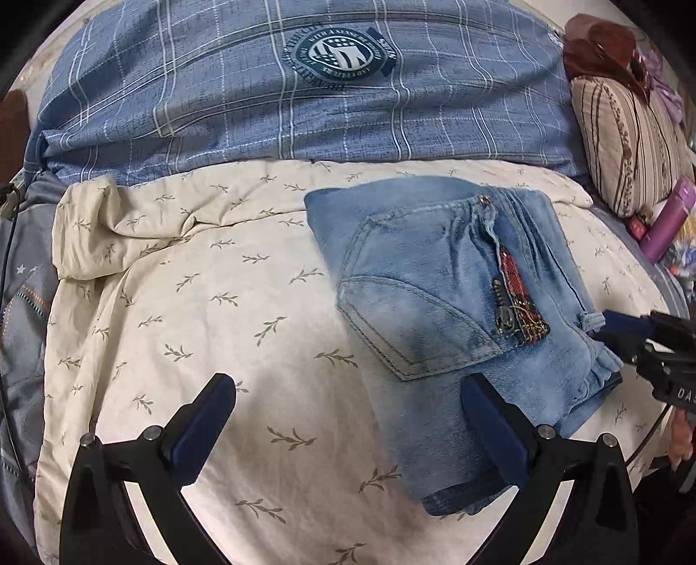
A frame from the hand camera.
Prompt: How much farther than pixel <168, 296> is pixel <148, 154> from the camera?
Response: 0.042 m

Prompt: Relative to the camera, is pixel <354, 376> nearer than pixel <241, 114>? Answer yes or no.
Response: Yes

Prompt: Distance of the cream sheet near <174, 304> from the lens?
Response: 0.190 m

